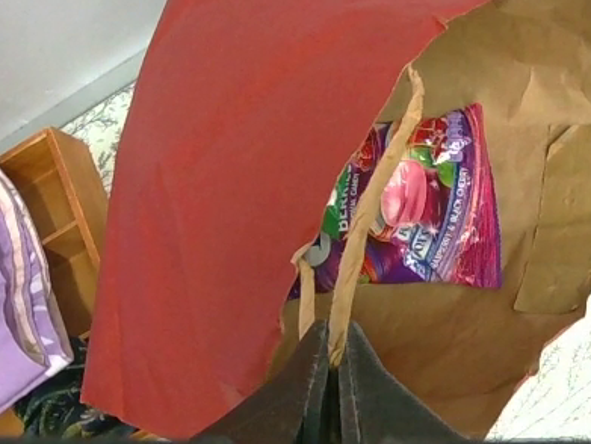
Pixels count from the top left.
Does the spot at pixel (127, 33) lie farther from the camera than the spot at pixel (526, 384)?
yes
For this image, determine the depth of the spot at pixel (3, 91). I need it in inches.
20.9
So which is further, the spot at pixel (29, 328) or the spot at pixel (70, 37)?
spot at pixel (70, 37)
